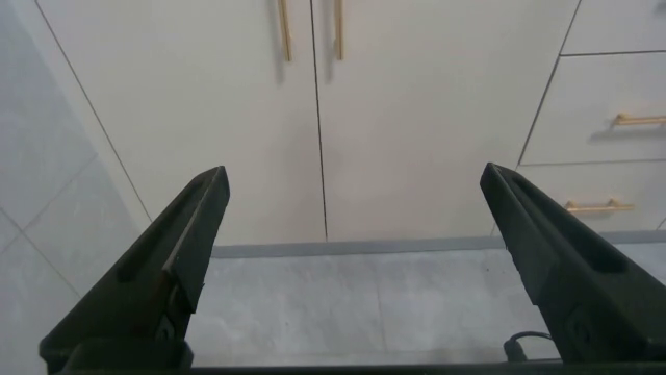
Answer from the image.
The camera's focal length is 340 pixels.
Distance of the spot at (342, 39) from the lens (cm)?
54.4 centimeters
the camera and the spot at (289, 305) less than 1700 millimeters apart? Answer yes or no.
yes
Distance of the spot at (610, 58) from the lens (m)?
0.578 meters
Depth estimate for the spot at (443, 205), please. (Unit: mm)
781 millimeters
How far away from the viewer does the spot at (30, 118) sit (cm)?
54.7 centimeters
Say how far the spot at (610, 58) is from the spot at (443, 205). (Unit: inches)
15.7 inches
